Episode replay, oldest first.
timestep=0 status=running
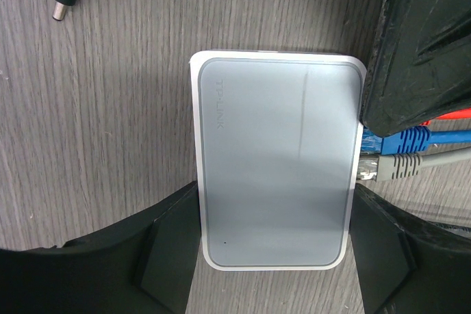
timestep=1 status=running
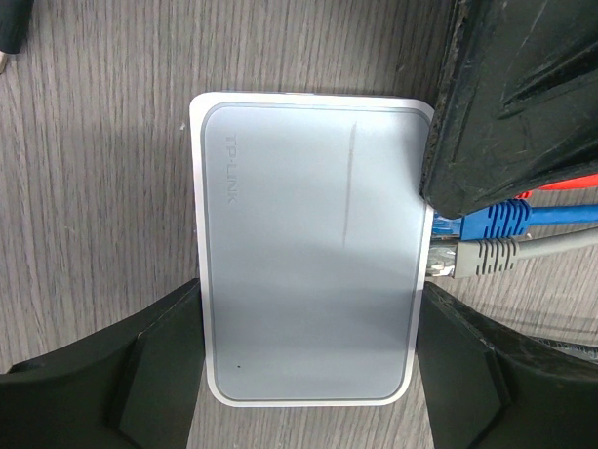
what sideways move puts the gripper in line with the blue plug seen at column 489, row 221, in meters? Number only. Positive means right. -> 0.057
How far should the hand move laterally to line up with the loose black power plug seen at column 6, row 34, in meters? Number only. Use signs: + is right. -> -0.081
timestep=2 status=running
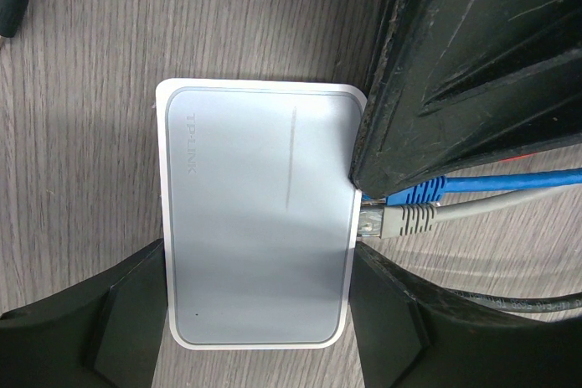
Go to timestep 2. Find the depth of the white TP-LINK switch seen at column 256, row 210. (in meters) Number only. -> 0.125
